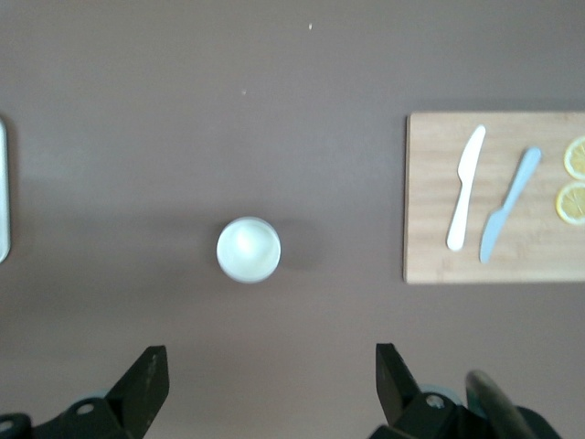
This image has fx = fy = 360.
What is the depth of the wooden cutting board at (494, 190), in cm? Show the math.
True span ≈ 23.8 cm
Endpoints: (494, 112), (494, 282)
Span in the image = 282 − 112 = 170 px
Depth = focal length × true span / span in the image = 360 × 23.8 / 170 = 50.4 cm
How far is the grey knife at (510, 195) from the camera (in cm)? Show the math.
True span ≈ 16.6 cm
Endpoints: (480, 255), (535, 147)
Span in the image = √((535 − 480)² + (255 − 147)²) = 121 px
Depth = focal length × true span / span in the image = 360 × 16.6 / 121 = 49.4 cm
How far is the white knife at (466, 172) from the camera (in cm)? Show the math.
True span ≈ 17.2 cm
Endpoints: (451, 249), (476, 127)
Span in the image = √((476 − 451)² + (249 − 127)²) = 125 px
Depth = focal length × true span / span in the image = 360 × 17.2 / 125 = 49.5 cm
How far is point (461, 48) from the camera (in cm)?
48.6
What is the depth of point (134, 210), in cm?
50.1
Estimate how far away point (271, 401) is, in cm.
53.1
